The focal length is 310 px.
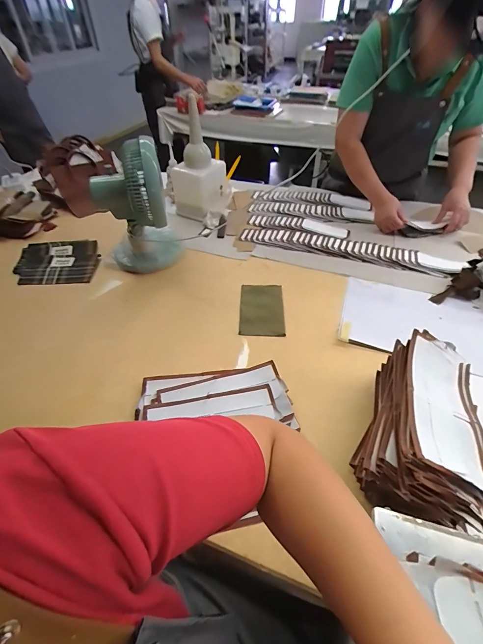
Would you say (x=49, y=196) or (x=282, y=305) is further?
(x=49, y=196)

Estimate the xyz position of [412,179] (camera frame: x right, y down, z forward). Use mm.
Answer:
(660, -548, 1186)

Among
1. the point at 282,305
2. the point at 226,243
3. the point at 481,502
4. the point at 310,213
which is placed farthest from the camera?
the point at 310,213

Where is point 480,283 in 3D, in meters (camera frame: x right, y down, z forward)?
(0.637, -0.103, 0.821)

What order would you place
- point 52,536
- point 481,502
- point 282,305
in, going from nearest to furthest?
point 52,536
point 481,502
point 282,305

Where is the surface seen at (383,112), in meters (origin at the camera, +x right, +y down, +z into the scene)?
(0.443, -0.656, 0.962)

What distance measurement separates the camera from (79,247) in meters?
1.011

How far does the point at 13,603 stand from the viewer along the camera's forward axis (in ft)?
0.427

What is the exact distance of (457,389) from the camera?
1.580ft

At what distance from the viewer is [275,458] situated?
0.267 metres

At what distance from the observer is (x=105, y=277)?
0.907 meters

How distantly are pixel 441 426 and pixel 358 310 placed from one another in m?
0.392

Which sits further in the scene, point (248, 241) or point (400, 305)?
point (248, 241)

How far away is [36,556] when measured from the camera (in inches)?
5.35

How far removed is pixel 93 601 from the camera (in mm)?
152

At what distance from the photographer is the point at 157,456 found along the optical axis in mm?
200

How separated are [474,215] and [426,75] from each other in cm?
47.3

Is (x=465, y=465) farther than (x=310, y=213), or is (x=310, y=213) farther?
(x=310, y=213)

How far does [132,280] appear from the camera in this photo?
0.891 meters

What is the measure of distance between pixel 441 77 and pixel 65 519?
4.005 feet

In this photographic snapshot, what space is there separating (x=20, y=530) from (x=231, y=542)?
1.228 ft

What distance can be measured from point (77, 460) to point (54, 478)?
0.040 feet

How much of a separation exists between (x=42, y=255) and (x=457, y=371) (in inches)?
43.74
